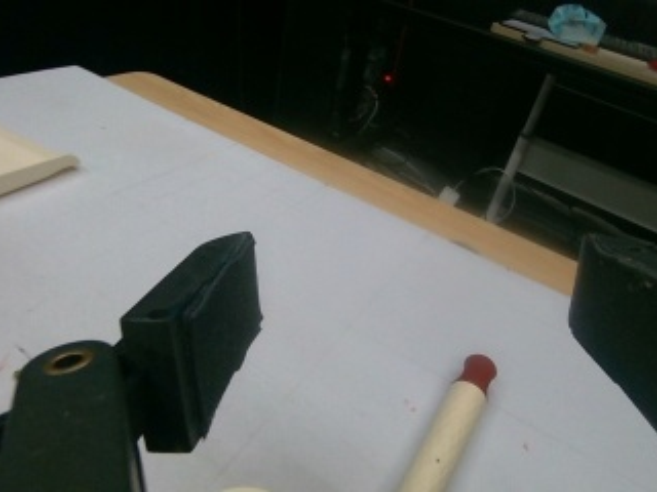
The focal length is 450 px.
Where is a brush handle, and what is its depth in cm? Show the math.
Location: (450, 425)
Endpoints: (434, 419), (469, 437)
Apparent size = sqrt((469 - 434)**2 + (437 - 419)**2) = 39 px
Real size ~ 2.1 cm
Distance = focal length * real size / apparent size = 450 * 2.1 / 39 = 24.2 cm
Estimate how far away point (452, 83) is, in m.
1.77
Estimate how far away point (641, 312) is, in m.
0.08
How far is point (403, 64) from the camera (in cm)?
189.0
